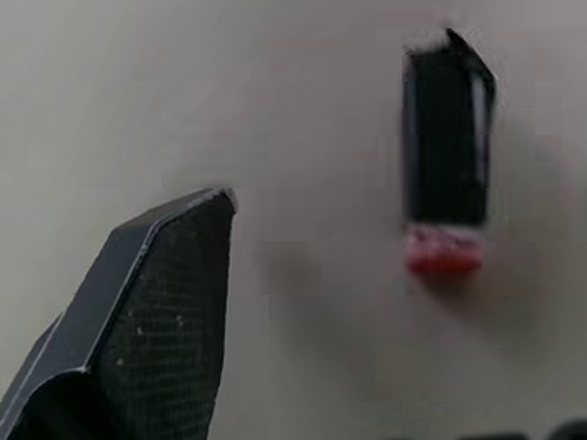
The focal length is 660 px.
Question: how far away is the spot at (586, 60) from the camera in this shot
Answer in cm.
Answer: ~11.9 cm

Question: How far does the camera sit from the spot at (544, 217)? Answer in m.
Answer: ~0.112 m

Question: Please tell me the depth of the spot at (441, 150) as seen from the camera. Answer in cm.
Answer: ~10.6 cm

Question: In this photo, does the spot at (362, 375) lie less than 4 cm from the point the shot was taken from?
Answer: nope

